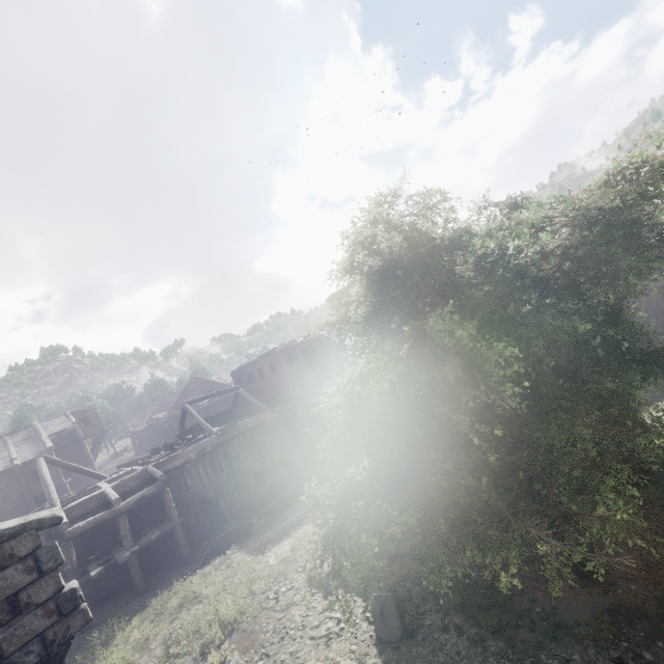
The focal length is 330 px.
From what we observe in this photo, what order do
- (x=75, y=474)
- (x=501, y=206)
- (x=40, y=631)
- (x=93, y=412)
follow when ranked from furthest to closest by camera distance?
(x=93, y=412) → (x=75, y=474) → (x=40, y=631) → (x=501, y=206)

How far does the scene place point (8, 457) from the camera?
27.0 m

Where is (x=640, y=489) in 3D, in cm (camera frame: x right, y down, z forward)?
(1037, 528, 1116)

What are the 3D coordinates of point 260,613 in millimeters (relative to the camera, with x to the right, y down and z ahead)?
(-2567, 10175, 11992)

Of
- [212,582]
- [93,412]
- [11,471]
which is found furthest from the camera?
[93,412]

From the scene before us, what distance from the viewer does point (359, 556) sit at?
5090 mm

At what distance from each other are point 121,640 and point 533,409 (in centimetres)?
1754

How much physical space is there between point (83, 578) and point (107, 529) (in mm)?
2976

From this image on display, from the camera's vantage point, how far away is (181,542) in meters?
18.3

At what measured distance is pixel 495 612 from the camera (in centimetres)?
870

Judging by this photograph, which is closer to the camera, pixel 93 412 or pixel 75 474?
pixel 75 474

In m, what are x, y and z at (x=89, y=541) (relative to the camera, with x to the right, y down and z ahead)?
(-13.00, 11.22, 17.81)

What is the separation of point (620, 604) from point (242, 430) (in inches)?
853

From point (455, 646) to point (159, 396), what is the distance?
216 feet

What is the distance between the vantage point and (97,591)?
1725 centimetres

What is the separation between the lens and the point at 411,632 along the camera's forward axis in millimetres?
9062

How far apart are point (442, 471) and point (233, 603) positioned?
11522 mm

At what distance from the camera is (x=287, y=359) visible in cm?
3005

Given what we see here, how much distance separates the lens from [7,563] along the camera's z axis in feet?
19.0

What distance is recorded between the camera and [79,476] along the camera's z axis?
106ft

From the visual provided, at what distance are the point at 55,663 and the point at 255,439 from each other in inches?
769

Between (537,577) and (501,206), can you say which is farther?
(537,577)
